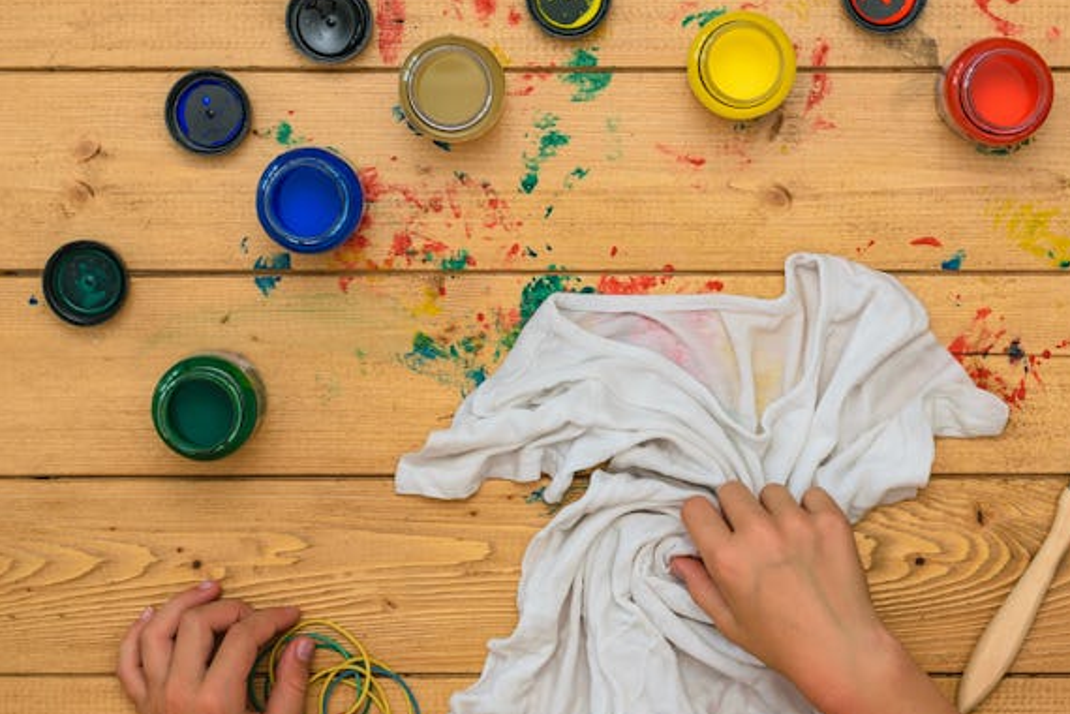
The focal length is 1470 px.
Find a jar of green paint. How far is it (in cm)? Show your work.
Pixel: (207, 404)
Edges: (160, 434), (256, 374)
Apparent size = sqrt((256 - 160)^2 + (434 - 374)^2) = 113 px
Real size ≈ 4.8 cm
Distance = focal length * real size / apparent size = 1470 * 4.8 / 113 = 62.4 cm
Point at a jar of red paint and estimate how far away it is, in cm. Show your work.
Pixel: (995, 94)
Edges: (941, 117), (1050, 72)
Apparent size = sqrt((1050 - 941)^2 + (117 - 72)^2) = 118 px
Real size ≈ 5.1 cm
Distance = focal length * real size / apparent size = 1470 * 5.1 / 118 = 63.5 cm
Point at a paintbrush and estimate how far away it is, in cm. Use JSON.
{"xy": [1065, 528], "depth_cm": 63.9}
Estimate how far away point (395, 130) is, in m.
0.650
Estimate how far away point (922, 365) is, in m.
0.646
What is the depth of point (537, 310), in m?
0.642
